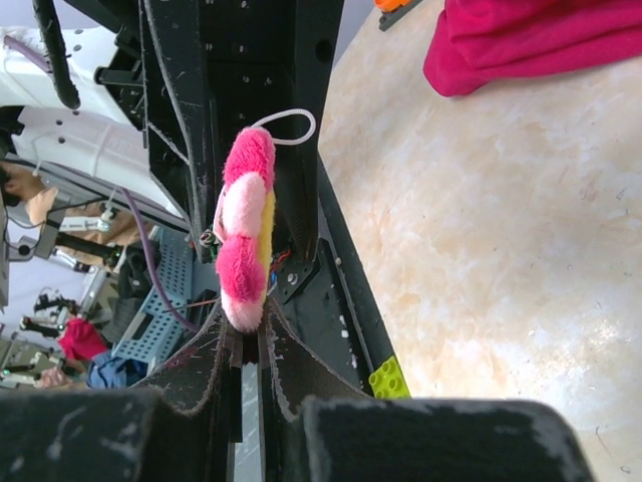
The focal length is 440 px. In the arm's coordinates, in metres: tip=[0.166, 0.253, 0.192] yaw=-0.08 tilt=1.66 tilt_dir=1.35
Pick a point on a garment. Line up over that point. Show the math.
Garment: pixel (502, 39)
Going straight down, the gripper lands at: (563, 437)
Error right in the picture ≈ 0.118 m (measured in the arm's xy plane; from this camera angle, the point appears left of the landing spot)
Error up in the picture ≈ 0.245 m
Picture right, in the arm's axes = (cos(yaw), sin(yaw)) = (cos(-0.08), sin(-0.08)) = (0.997, -0.080)
Picture up, in the arm's axes = (-sin(yaw), cos(yaw)) = (0.080, 0.997)
Move = error right × picture right + error up × picture up = 0.118 × (0.997, -0.080) + 0.245 × (0.080, 0.997) = (0.137, 0.235) m
New position = tip + move = (0.166, 0.253) + (0.137, 0.235) = (0.303, 0.488) m
Length of the move = √(0.137² + 0.235²) = 0.272 m
Lined up before the move (within 0.02 m)? 0.272 ≥ 0.02, so no
